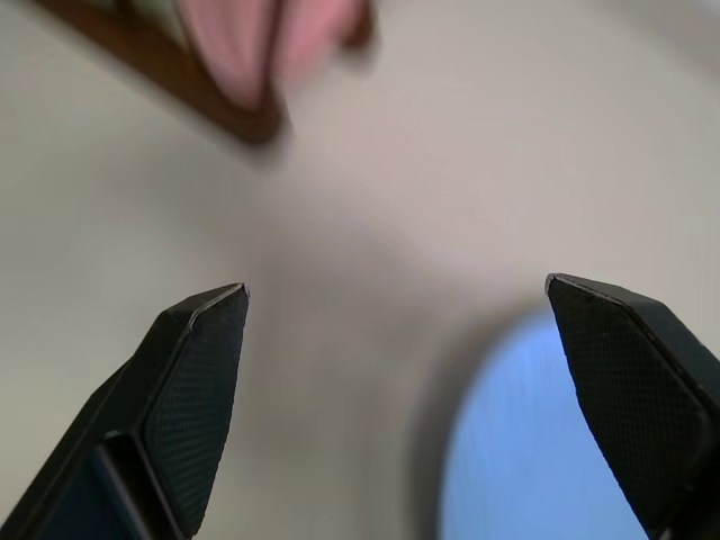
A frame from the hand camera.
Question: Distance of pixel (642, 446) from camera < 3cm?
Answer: No.

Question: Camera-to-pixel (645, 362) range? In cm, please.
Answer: 6.7cm.

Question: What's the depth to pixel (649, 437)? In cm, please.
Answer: 6.6cm.

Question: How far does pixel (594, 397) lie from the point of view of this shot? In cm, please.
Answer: 8.2cm.

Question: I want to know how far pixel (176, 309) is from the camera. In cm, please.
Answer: 7.6cm.

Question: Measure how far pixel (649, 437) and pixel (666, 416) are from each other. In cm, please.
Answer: 0.6cm.

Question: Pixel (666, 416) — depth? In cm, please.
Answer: 6.3cm.

